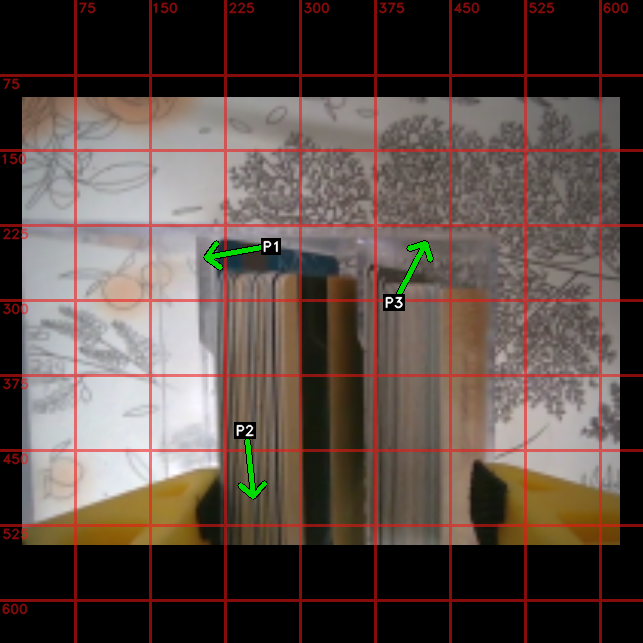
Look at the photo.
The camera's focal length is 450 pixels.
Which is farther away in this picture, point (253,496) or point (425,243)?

point (425,243)

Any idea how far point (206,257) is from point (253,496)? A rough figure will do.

Best guess: 0.09m.

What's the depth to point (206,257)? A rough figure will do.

Its depth is about 0.15m.

